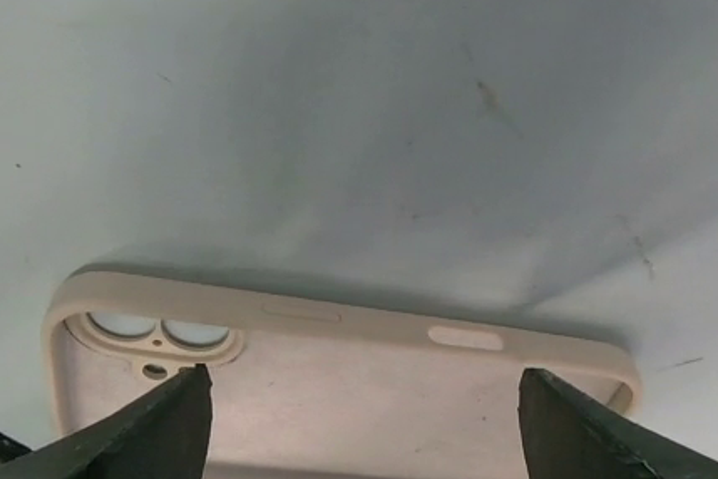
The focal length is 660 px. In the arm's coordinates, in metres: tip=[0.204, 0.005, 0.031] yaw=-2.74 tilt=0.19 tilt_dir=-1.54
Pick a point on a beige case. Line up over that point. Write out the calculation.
Beige case: at (345, 404)
Where the gripper would land: (360, 342)
Offset right in the image ~ -0.004 m
Offset up in the image ~ -0.023 m
Image right, in the arm's axes = (cos(yaw), sin(yaw)) = (cos(-2.74), sin(-2.74)) = (-0.920, -0.391)
Image up, in the arm's axes = (-sin(yaw), cos(yaw)) = (0.391, -0.920)
Move = offset right * image right + offset up * image up = -0.004 * (-0.920, -0.391) + (-0.023) * (0.391, -0.920) = (-0.005, 0.023) m
Goal = tip + move = (0.204, 0.005) + (-0.005, 0.023) = (0.199, 0.028) m
Length of the move = sqrt((-0.005)**2 + 0.023**2) = 0.024 m
Already lined up (within 0.02 m)? 0.024 >= 0.02, so no
